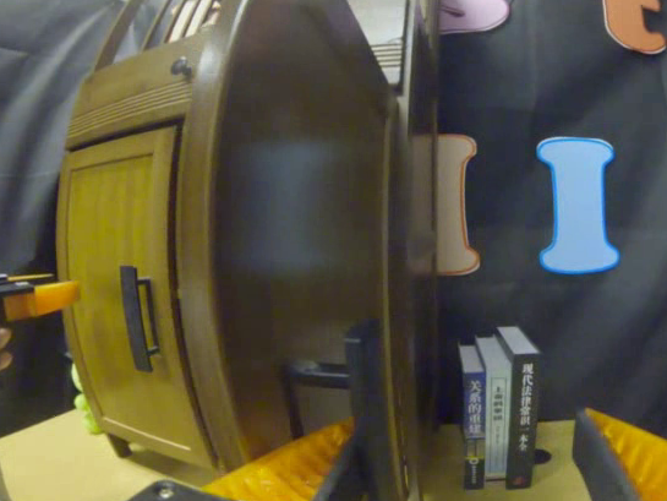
distance camera the spot at pixel (163, 233)
Measure in cm.
Answer:
40.1
How long would a straight line from the spot at pixel (457, 327) to the spot at pixel (195, 172) be (cm)?
Answer:
65.5
distance from camera to the spot at pixel (523, 186) (cm)?
Answer:
64.8
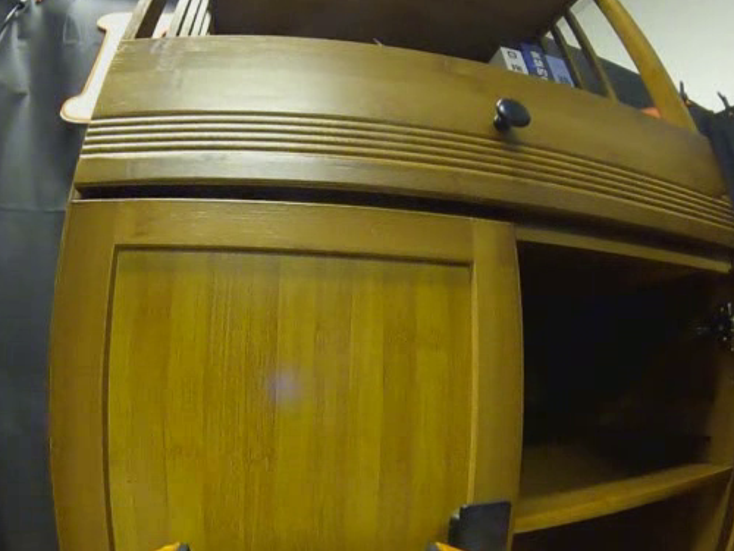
distance camera the spot at pixel (125, 331)
Measure in cm.
Answer:
21.3
How long would a straight line from the small dark knob at (511, 113) to the shoe cabinet at (386, 118) be (cm)?
Answer:
8.5
distance from camera to the shoe cabinet at (386, 118) (cm)?
Answer:
28.8
